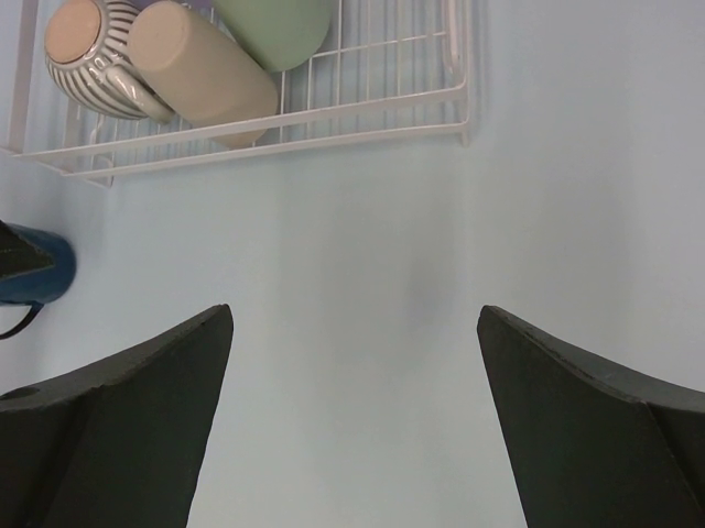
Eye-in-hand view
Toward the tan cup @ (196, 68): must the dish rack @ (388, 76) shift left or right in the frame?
Left
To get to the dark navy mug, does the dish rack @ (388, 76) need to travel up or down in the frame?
Down
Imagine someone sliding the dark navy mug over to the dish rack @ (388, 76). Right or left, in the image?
Right
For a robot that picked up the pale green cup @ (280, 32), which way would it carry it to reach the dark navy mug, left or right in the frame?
Left
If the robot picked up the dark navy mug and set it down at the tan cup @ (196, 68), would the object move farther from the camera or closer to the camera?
Closer
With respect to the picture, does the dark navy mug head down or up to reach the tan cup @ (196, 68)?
Up
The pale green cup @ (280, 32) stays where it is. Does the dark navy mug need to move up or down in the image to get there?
Up
